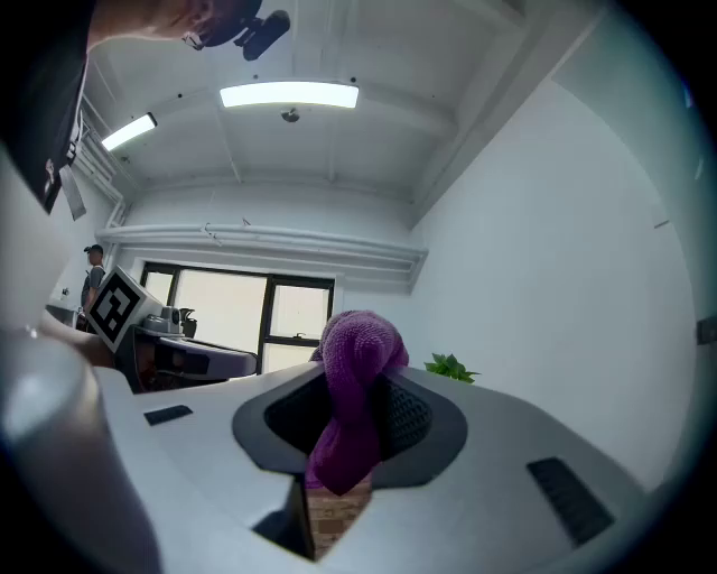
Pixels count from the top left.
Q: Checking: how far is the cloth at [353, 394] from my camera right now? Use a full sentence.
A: Seen from the camera, the cloth at [353, 394] lies at a depth of 8.1 cm.
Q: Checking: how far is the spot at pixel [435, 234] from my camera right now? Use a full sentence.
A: Seen from the camera, the spot at pixel [435, 234] lies at a depth of 181.3 cm.
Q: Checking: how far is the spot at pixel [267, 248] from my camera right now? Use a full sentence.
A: Seen from the camera, the spot at pixel [267, 248] lies at a depth of 199.0 cm.
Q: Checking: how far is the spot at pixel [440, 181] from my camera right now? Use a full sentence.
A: Seen from the camera, the spot at pixel [440, 181] lies at a depth of 188.0 cm.
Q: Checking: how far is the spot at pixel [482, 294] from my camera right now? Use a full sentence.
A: Seen from the camera, the spot at pixel [482, 294] lies at a depth of 112.2 cm.
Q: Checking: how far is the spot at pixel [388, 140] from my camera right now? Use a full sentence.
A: Seen from the camera, the spot at pixel [388, 140] lies at a depth of 183.8 cm.
